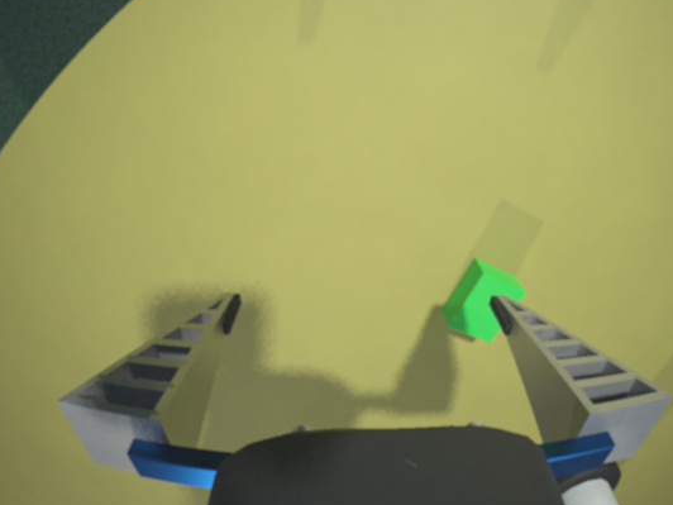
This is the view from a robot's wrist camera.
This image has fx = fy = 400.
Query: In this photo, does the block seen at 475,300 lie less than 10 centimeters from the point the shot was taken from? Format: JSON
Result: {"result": false}
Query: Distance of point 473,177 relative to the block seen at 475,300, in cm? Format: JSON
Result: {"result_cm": 6.0}
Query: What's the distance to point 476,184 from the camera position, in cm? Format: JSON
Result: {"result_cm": 18.4}
